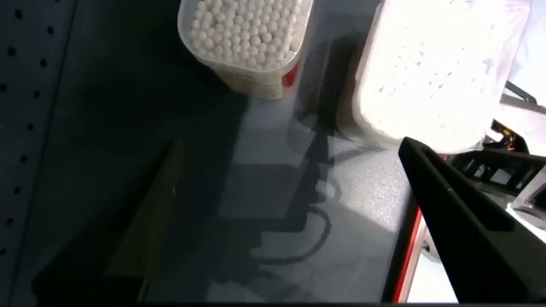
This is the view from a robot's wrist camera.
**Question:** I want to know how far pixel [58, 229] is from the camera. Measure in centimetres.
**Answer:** Approximately 22.1 centimetres.

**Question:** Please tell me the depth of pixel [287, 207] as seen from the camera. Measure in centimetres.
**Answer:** Approximately 20.7 centimetres.

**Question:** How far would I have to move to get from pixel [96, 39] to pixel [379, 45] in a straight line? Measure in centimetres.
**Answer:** Approximately 20.7 centimetres.

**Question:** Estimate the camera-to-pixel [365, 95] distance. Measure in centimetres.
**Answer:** Approximately 12.6 centimetres.

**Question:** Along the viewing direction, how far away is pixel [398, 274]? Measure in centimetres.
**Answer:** Approximately 21.8 centimetres.

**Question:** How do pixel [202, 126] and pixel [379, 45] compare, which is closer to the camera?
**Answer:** Pixel [379, 45].

